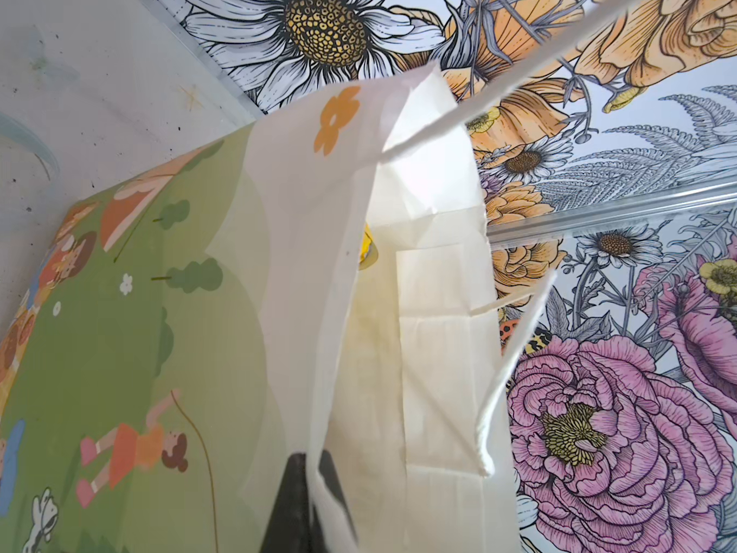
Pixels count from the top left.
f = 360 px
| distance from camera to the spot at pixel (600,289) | 77.0 cm |
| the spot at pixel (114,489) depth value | 11.2 cm |
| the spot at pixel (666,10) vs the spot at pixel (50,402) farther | the spot at pixel (666,10) |
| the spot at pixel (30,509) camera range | 12.9 cm |
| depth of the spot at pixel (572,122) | 57.9 cm |
